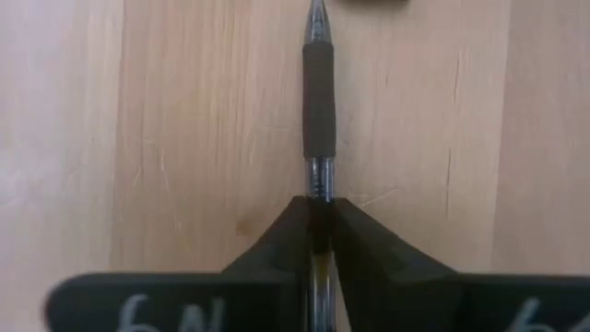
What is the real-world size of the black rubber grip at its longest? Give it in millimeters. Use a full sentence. The physical length of the black rubber grip comes to roughly 34 mm.
